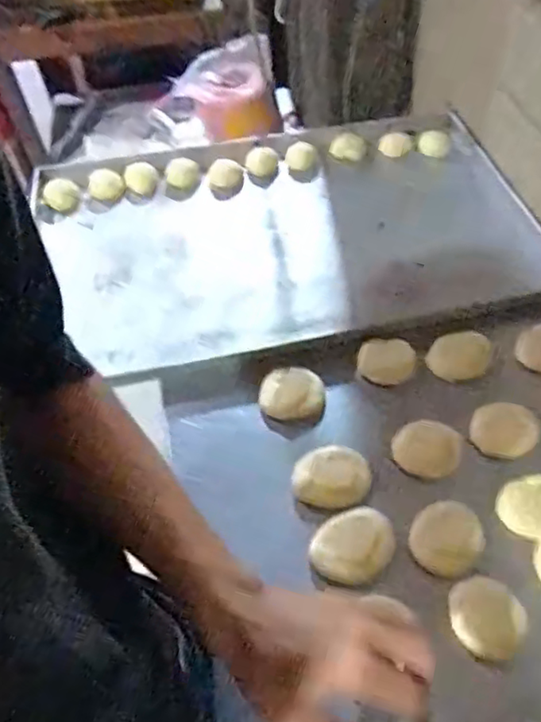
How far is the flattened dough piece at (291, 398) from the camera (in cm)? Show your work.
Endpoints: (258, 394), (325, 394)
Real size ~ 8.0 cm
Size in pixels = 325 - 258 = 67 px
Focal length ~ 610 px
Depth = focal length * real size / size in pixels = 610 * 8.0 / 67 = 72.8 cm
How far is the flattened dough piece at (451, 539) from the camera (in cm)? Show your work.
Endpoints: (449, 500), (449, 578)
Real size ~ 7.8 cm
Size in pixels = 578 - 500 = 78 px
Depth = focal length * real size / size in pixels = 610 * 7.8 / 78 = 61.0 cm
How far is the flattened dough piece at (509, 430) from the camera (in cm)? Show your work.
Endpoints: (468, 430), (540, 430)
Real size ~ 8.3 cm
Size in pixels = 540 - 468 = 72 px
Depth = focal length * real size / size in pixels = 610 * 8.3 / 72 = 70.3 cm
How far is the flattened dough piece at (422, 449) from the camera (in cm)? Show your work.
Endpoints: (390, 448), (462, 448)
Real size ~ 8.1 cm
Size in pixels = 462 - 390 = 72 px
Depth = focal length * real size / size in pixels = 610 * 8.1 / 72 = 68.6 cm
